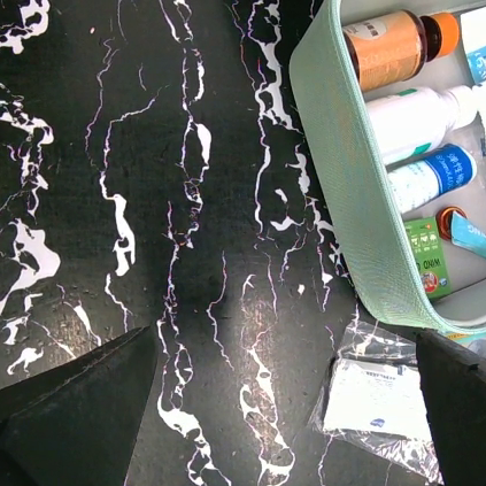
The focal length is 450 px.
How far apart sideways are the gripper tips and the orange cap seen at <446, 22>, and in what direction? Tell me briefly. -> Around 10.9 cm right.
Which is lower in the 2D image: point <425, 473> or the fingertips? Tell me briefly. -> Point <425, 473> is lower in the 2D image.
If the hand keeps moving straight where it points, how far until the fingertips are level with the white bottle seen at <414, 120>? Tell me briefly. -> Close to 18.8 cm.
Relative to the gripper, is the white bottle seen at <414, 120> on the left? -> no
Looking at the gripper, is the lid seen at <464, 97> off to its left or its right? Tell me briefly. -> Pretty sure it's right.
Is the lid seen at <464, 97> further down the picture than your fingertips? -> No.
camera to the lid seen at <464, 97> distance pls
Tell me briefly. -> It's roughly 31.0 cm from the lens.
